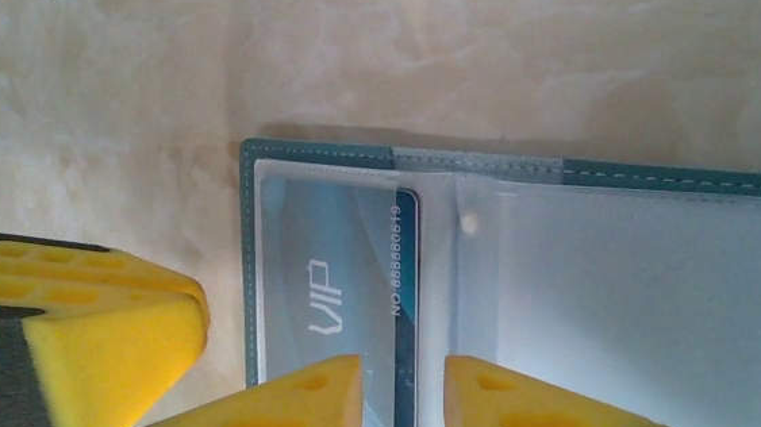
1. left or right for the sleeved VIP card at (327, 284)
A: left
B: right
A
